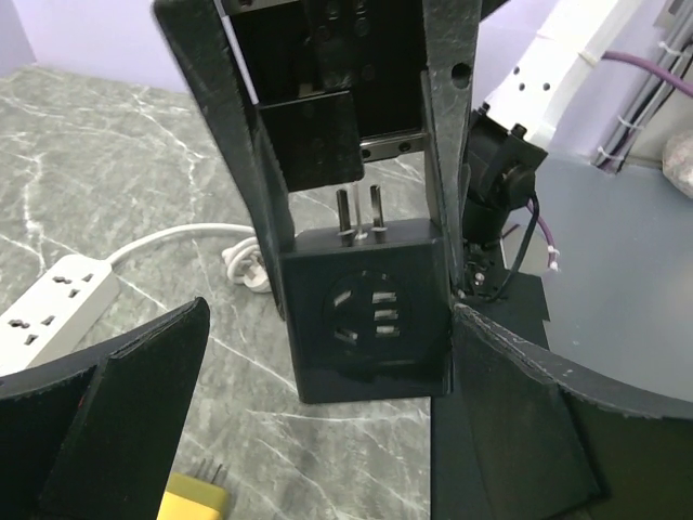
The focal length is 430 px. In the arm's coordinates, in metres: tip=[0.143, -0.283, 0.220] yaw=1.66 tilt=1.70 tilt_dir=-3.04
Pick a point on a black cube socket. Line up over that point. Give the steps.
Black cube socket: pixel (366, 298)
Going straight down, the gripper lands at: (328, 313)
Offset right in the image ≈ 0.012 m
Offset up in the image ≈ 0.001 m
Image right, in the arm's axes = (cos(yaw), sin(yaw)) = (cos(1.66), sin(1.66)) = (-0.089, 0.996)
Image up, in the arm's axes = (-sin(yaw), cos(yaw)) = (-0.996, -0.089)
Move = offset right × image right + offset up × image up = 0.012 × (-0.089, 0.996) + 0.001 × (-0.996, -0.089) = (-0.002, 0.012) m
Target = tip + move = (0.143, -0.283) + (-0.002, 0.012) = (0.141, -0.271) m
Length of the move = √((-0.002)² + 0.012²) = 0.012 m
Lined up already (within 0.02 m)? 0.012 < 0.02, so yes
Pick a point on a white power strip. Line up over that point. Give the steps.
White power strip: pixel (51, 316)
Going straight down, the gripper lands at: (328, 313)
Offset right in the image ≈ -0.218 m
Offset up in the image ≈ 0.118 m
Image right, in the arm's axes = (cos(yaw), sin(yaw)) = (cos(1.66), sin(1.66)) = (-0.089, 0.996)
Image up, in the arm's axes = (-sin(yaw), cos(yaw)) = (-0.996, -0.089)
Move = offset right × image right + offset up × image up = -0.218 × (-0.089, 0.996) + 0.118 × (-0.996, -0.089) = (-0.098, -0.228) m
Target = tip + move = (0.143, -0.283) + (-0.098, -0.228) = (0.045, -0.511) m
Length of the move = √((-0.098)² + (-0.228)²) = 0.248 m
Lined up already (within 0.02 m)? 0.248 ≥ 0.02, so no
